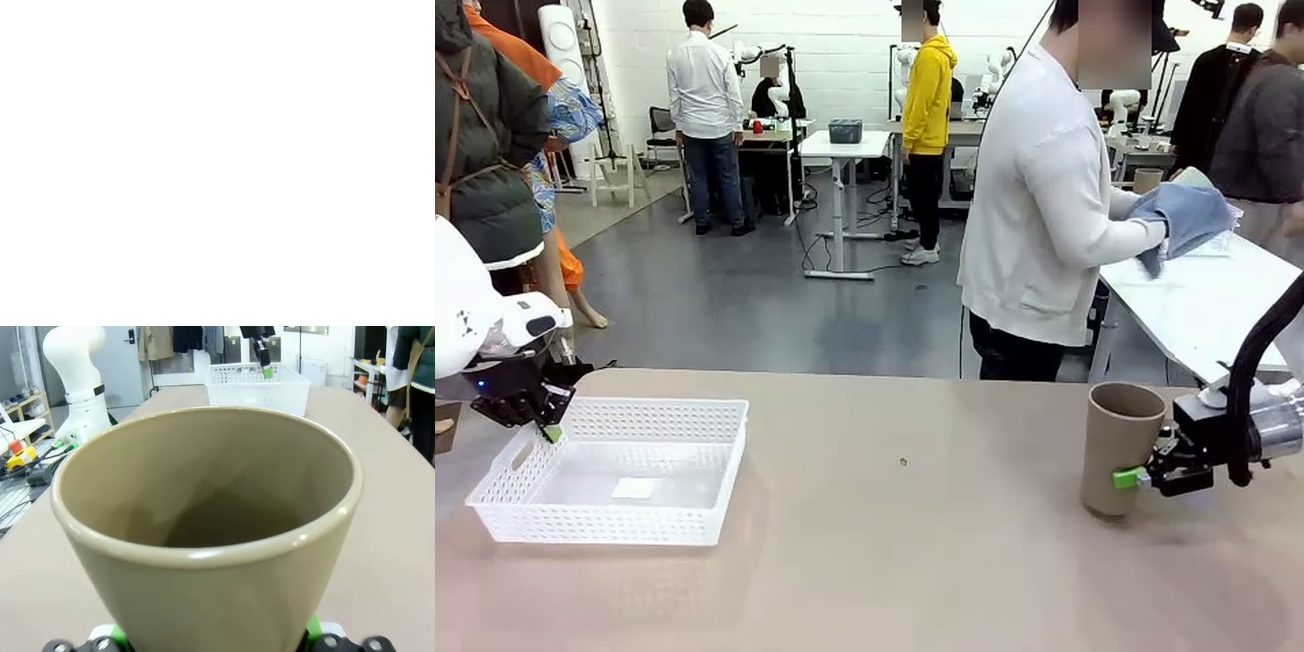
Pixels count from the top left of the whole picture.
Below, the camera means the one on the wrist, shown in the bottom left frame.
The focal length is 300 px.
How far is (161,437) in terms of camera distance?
0.366ft

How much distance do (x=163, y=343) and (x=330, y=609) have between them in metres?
3.844

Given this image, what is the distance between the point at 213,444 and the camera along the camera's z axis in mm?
118

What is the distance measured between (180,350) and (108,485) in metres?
3.845

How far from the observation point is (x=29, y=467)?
712 millimetres

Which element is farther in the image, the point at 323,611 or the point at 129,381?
the point at 129,381

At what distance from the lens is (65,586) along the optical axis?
0.238m

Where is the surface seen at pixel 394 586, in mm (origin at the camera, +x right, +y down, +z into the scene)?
(153, 82, 216)

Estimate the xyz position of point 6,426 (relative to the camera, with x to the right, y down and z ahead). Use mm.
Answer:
(-876, -277, 1016)

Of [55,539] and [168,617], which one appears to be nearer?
[168,617]

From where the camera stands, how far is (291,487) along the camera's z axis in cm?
11.2

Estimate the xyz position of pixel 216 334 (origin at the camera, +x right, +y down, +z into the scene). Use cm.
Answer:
(-0.7, -185.4, 327.4)

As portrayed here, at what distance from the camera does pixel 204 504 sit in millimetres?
130

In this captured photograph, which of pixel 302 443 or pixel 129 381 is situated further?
pixel 129 381

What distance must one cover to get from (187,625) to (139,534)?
0.063 m

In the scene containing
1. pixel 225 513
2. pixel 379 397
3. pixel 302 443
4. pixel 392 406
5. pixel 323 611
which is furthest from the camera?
pixel 379 397

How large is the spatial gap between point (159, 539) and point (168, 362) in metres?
4.014

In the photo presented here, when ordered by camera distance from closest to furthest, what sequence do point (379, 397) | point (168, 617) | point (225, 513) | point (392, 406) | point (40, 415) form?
point (168, 617) < point (225, 513) < point (392, 406) < point (379, 397) < point (40, 415)

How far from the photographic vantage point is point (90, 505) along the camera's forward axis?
0.091 metres

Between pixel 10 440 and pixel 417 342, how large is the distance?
79.75 inches

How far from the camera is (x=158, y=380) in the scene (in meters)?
3.853

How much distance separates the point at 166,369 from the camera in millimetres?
3763

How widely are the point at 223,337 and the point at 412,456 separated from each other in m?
3.387
